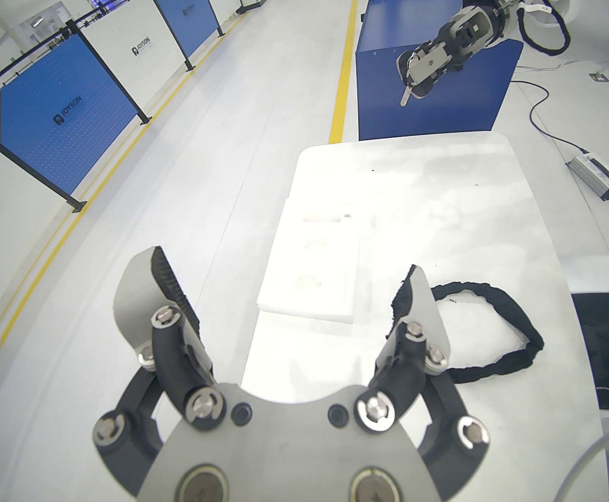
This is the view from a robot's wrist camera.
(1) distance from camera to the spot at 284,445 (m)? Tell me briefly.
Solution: The spot at 284,445 lies at roughly 0.052m from the camera.
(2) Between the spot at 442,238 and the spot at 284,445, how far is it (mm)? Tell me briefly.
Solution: Measured point to point, the spot at 284,445 and the spot at 442,238 are 556mm apart.
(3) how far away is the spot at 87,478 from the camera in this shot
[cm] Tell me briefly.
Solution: In camera coordinates, the spot at 87,478 has a depth of 89.3cm.
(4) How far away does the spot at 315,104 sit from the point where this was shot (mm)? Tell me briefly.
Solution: Seen from the camera, the spot at 315,104 lies at a depth of 2060mm.
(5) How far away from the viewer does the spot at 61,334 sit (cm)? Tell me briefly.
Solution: From the lens, the spot at 61,334 is about 139.0cm away.
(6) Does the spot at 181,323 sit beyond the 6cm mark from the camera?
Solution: Yes
